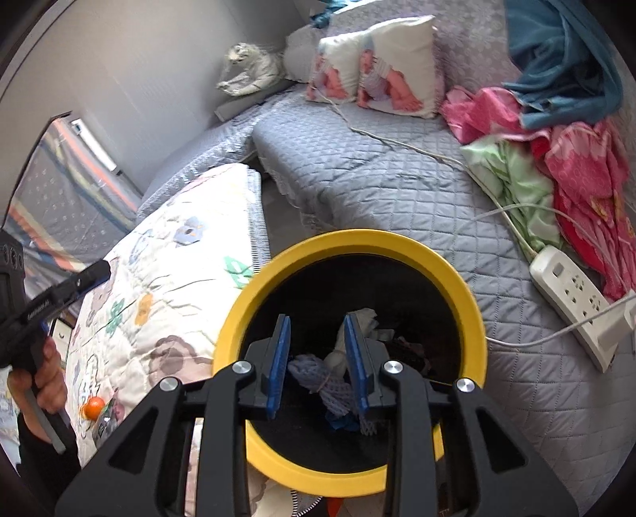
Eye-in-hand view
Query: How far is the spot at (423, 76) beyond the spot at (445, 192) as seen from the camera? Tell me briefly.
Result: Roughly 14.9 centimetres farther from the camera.
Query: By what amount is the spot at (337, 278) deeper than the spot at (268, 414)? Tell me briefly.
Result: Just about 23.9 centimetres.
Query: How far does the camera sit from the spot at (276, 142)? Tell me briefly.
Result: Roughly 83.1 centimetres.
